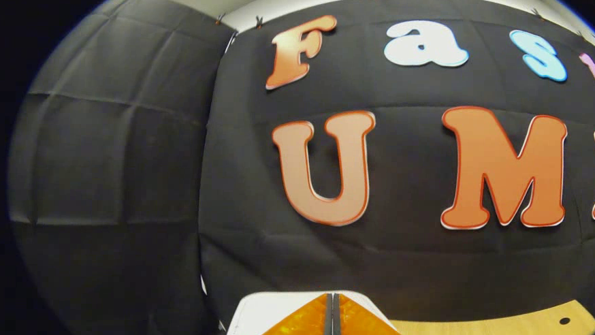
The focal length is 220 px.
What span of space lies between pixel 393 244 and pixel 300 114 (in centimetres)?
51.0

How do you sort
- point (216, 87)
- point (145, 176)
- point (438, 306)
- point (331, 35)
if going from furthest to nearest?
1. point (216, 87)
2. point (331, 35)
3. point (145, 176)
4. point (438, 306)

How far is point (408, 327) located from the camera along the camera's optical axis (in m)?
0.444

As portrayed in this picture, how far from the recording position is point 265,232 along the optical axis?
2.171ft

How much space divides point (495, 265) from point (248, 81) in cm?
113.3

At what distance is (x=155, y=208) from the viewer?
1.977ft

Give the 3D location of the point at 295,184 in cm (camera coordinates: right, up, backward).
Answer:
(-0.8, -5.5, -63.5)

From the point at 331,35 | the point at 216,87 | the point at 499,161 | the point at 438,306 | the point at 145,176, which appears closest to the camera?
the point at 499,161

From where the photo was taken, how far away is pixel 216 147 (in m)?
0.781

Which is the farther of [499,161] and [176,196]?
[176,196]

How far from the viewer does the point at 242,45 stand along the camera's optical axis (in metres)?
0.944

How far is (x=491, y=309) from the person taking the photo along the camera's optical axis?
314 mm

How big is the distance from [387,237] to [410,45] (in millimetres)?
658

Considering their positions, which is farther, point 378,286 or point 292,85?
point 292,85

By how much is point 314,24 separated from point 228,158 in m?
0.732

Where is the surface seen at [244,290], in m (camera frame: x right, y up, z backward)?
(-0.222, -0.514, -0.685)

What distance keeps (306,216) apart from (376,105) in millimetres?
399

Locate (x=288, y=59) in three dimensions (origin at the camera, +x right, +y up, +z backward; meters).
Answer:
(-0.053, 0.490, -0.777)

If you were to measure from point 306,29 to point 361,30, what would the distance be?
263mm

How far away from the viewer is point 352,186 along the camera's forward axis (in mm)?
534

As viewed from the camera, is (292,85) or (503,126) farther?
(292,85)

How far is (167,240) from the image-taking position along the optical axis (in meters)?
0.612

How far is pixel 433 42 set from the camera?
477mm
